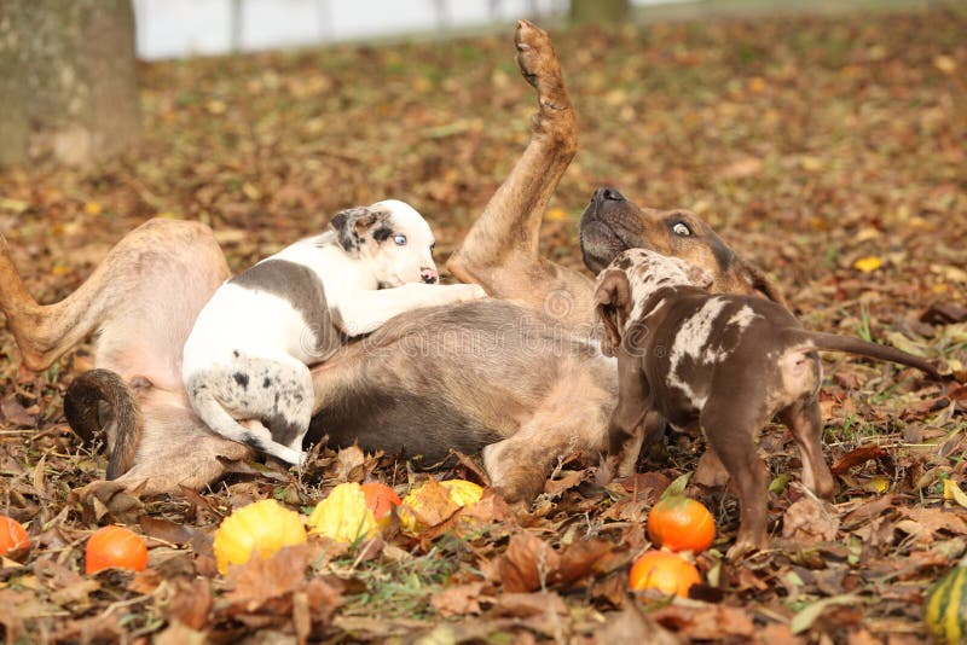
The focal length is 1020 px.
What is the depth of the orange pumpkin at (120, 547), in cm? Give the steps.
Endpoints: (84, 551), (148, 551)
Real span ≈ 21.5 cm
Apparent span = 148 − 84 = 64 px
Distance from the camera = focal length × real span / apparent span = 1020 × 21.5 / 64 = 342.7 cm
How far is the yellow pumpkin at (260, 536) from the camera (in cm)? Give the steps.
Endpoints: (213, 552), (303, 517)
Real span ≈ 31.9 cm
Apparent span = √((303 − 213)² + (552 − 517)²) = 97 px
Distance from the camera = focal length × real span / apparent span = 1020 × 31.9 / 97 = 335.4 cm
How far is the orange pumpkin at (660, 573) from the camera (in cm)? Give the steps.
Endpoints: (630, 569), (701, 578)
Real span ≈ 22.4 cm
Apparent span = √((701 − 630)² + (578 − 569)²) = 72 px
Distance from the camera = focal length × real span / apparent span = 1020 × 22.4 / 72 = 317.3 cm
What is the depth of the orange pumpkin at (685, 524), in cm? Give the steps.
Endpoints: (647, 524), (715, 524)
Real span ≈ 23.0 cm
Apparent span = 715 − 647 = 68 px
Distance from the camera = focal length × real span / apparent span = 1020 × 23.0 / 68 = 345.0 cm
